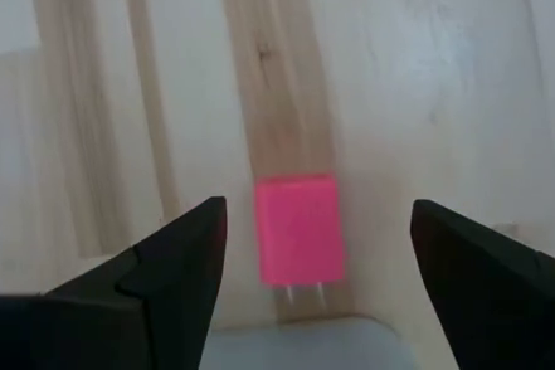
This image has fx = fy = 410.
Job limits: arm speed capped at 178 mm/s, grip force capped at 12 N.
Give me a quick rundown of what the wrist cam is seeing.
A bright pink rectangular block sits on a pale wood-grain surface, between two black gripper fingers coming in from the lower left and right. A light grey rounded shape shows at the bottom edge. The image is a bit blurry.
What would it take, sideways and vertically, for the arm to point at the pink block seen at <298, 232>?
0.004 m to the left / 0.028 m down
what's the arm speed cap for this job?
178 mm/s
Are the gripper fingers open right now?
Yes, there's a clear gap between them.
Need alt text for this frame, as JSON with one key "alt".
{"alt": "Wrist camera view of a pink block on a light wood surface between two black gripper fingers"}
